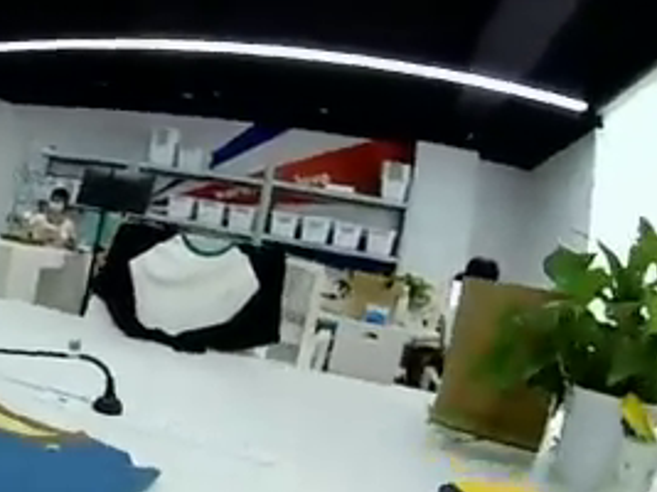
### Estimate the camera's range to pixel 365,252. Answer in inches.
Pixel 365,252 sits 205.5 inches from the camera.

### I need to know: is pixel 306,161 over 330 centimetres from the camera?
Yes

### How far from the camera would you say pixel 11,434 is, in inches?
The camera is separated from pixel 11,434 by 15.5 inches.

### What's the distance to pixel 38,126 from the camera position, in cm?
Pixel 38,126 appears at a camera distance of 509.3 centimetres.

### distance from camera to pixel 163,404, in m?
From the viewpoint of this photo, pixel 163,404 is 0.643 metres away.

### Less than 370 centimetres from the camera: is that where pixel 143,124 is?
No

